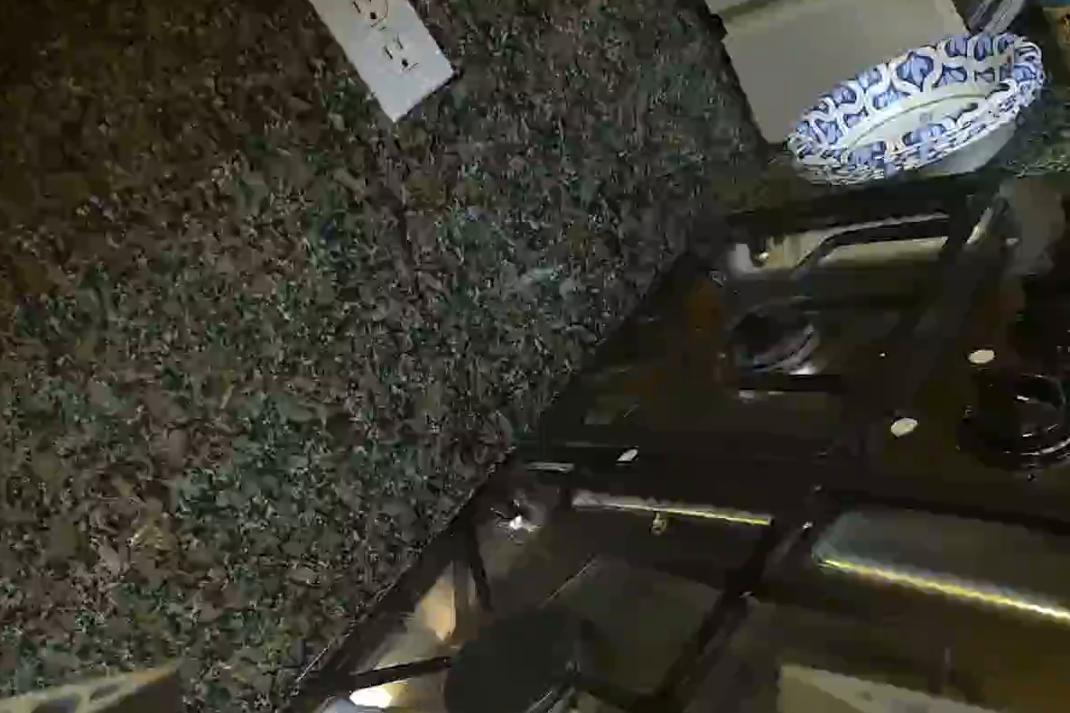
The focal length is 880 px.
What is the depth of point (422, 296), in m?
0.642
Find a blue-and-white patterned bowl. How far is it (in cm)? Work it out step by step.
Position in the image: (931, 83)
Opposite edges: (787, 146), (1044, 71)
Size in pixels = √((1044 − 787)² + (146 − 71)²) = 268 px
Physical size ≈ 17.9 cm
Depth = focal length × physical size / size in pixels = 880 × 17.9 / 268 = 58.8 cm
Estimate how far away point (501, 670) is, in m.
0.465
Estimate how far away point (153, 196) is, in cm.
52.9
